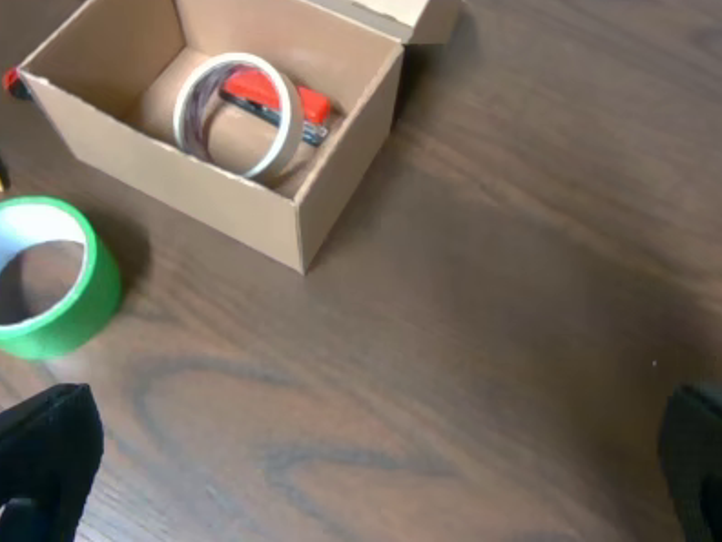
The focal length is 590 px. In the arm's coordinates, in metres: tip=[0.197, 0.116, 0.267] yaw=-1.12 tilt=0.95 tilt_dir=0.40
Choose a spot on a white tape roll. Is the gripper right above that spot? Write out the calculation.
White tape roll: at (285, 143)
Where the gripper would land: (346, 515)
Offset right in the image ≈ -0.047 m
Offset up in the image ≈ 0.216 m
Image right, in the arm's axes = (cos(yaw), sin(yaw)) = (cos(-1.12), sin(-1.12)) = (0.436, -0.900)
Image up, in the arm's axes = (-sin(yaw), cos(yaw)) = (0.900, 0.436)
Move = offset right × image right + offset up × image up = -0.047 × (0.436, -0.900) + 0.216 × (0.900, 0.436) = (0.174, 0.136) m
Target = tip + move = (0.197, 0.116) + (0.174, 0.136) = (0.371, 0.252) m
Distance to move = √(0.174² + 0.136²) = 0.221 m
Lined up (within 0.02 m)? 0.221 ≥ 0.02, so no
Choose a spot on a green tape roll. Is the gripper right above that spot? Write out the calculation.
Green tape roll: at (19, 223)
Where the gripper would land: (346, 515)
Offset right in the image ≈ -0.210 m
Offset up in the image ≈ 0.160 m
Image right, in the arm's axes = (cos(yaw), sin(yaw)) = (cos(-1.12), sin(-1.12)) = (0.436, -0.900)
Image up, in the arm's axes = (-sin(yaw), cos(yaw)) = (0.900, 0.436)
Move = offset right × image right + offset up × image up = -0.210 × (0.436, -0.900) + 0.160 × (0.900, 0.436) = (0.052, 0.259) m
Target = tip + move = (0.197, 0.116) + (0.052, 0.259) = (0.249, 0.375) m
Distance to move = √(0.052² + 0.259²) = 0.264 m
Lined up (within 0.02 m)? 0.264 ≥ 0.02, so no
